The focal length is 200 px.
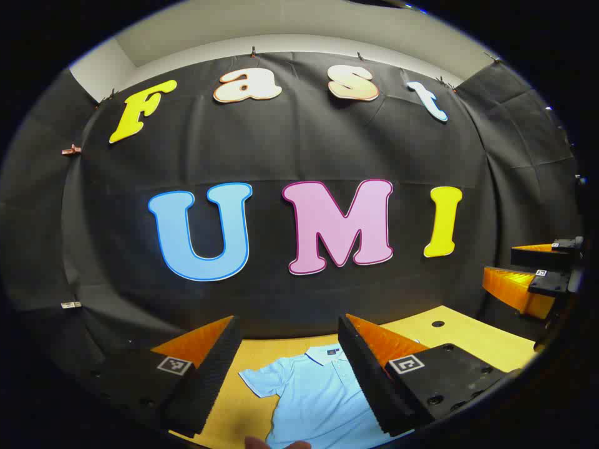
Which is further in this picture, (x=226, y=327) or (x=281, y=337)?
(x=281, y=337)

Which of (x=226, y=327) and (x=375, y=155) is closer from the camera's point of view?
(x=226, y=327)

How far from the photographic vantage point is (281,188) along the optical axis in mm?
578

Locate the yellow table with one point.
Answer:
(471, 339)

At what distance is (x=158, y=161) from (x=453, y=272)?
4.115ft

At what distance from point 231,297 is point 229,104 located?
0.745 m

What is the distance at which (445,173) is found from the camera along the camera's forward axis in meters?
0.597

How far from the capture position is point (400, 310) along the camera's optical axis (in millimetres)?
655

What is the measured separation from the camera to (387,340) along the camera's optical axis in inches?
3.68

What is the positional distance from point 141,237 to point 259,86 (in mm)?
722

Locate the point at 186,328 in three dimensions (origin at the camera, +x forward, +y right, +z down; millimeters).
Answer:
(582, -432, 461)

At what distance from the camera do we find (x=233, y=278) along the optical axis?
60.1 centimetres

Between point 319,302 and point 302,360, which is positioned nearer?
point 302,360

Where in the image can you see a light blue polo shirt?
(316, 392)

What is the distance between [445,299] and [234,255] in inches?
35.88

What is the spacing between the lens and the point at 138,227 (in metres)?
0.527

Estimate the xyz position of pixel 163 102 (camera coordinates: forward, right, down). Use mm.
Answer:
(502, -523, -554)

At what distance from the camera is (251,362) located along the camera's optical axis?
18.96 inches

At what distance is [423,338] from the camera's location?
1.575 feet
